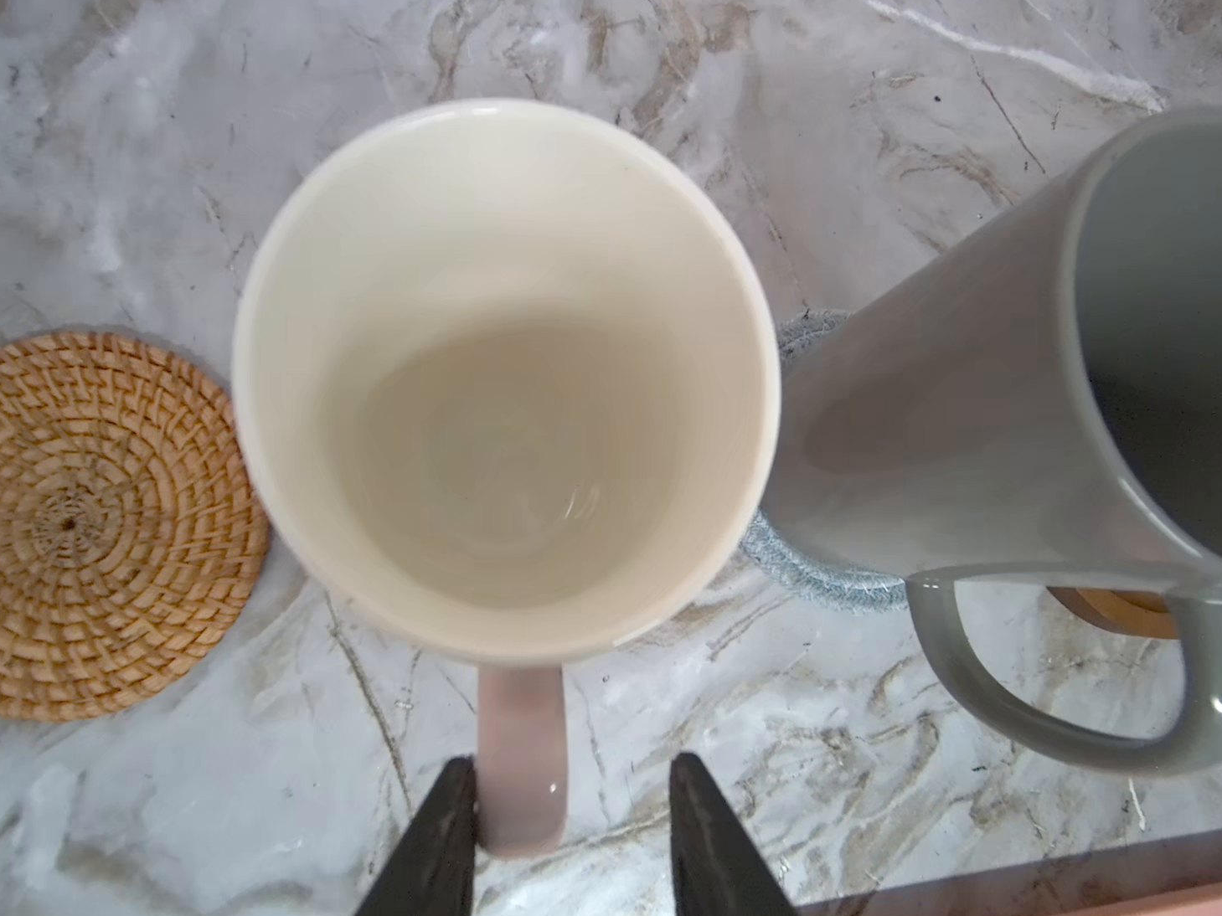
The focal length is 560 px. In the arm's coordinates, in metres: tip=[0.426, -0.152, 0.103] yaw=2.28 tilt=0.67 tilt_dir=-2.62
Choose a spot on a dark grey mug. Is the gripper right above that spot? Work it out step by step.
Dark grey mug: pixel (1176, 321)
Going straight down, the gripper lands at: (566, 800)
Offset right in the picture ≈ 0.135 m
Offset up in the picture ≈ 0.086 m
Picture right, in the arm's axes = (cos(yaw), sin(yaw)) = (cos(2.28), sin(2.28)) = (-0.651, 0.759)
Picture up, in the arm's axes = (-sin(yaw), cos(yaw)) = (-0.759, -0.651)
Move = offset right × picture right + offset up × picture up = 0.135 × (-0.651, 0.759) + 0.086 × (-0.759, -0.651) = (-0.153, 0.046) m
Target = tip + move = (0.426, -0.152) + (-0.153, 0.046) = (0.273, -0.106) m
Length of the move = √((-0.153)² + 0.046²) = 0.160 m
Lined up (within 0.02 m)? 0.160 ≥ 0.02, so no
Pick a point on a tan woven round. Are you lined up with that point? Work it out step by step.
Tan woven round: pixel (64, 531)
Going straight down, the gripper lands at: (566, 800)
Offset right in the picture ≈ -0.136 m
Offset up in the picture ≈ 0.048 m
Picture right, in the arm's axes = (cos(yaw), sin(yaw)) = (cos(2.28), sin(2.28)) = (-0.651, 0.759)
Picture up, in the arm's axes = (-sin(yaw), cos(yaw)) = (-0.759, -0.651)
Move = offset right × picture right + offset up × picture up = -0.136 × (-0.651, 0.759) + 0.048 × (-0.759, -0.651) = (0.052, -0.134) m
Target = tip + move = (0.426, -0.152) + (0.052, -0.134) = (0.478, -0.286) m
Length of the move = √(0.052² + (-0.134)²) = 0.144 m
Lined up (within 0.02 m)? 0.144 ≥ 0.02, so no
